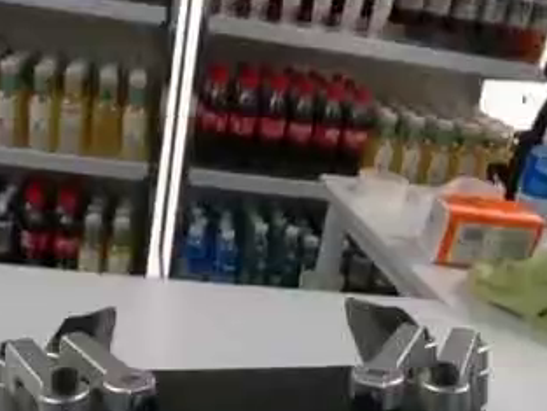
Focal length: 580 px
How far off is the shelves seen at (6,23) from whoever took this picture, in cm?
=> 149.5
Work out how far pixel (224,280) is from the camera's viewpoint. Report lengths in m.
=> 1.458
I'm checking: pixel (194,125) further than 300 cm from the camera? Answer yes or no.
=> No
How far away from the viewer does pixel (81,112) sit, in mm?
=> 1289
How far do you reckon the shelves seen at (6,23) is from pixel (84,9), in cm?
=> 41.6
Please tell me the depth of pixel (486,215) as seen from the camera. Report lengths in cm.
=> 85.6
